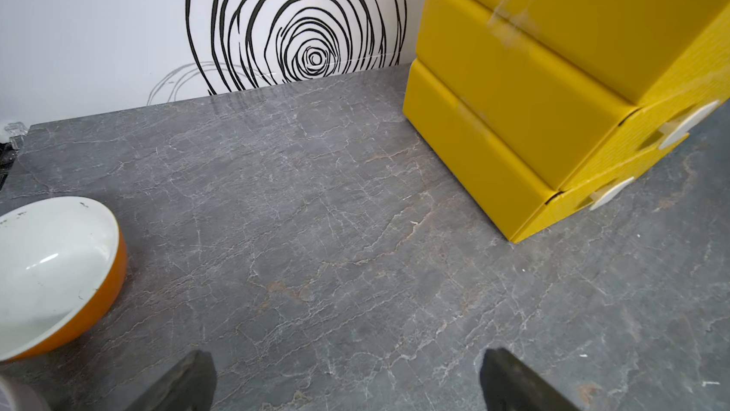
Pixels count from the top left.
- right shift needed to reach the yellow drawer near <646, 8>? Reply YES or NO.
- YES
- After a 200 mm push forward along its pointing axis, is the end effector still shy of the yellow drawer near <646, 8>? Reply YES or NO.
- NO
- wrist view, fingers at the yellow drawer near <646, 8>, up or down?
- Up
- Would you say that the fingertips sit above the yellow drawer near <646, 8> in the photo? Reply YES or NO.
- NO
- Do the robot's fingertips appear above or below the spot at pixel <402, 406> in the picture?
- Above
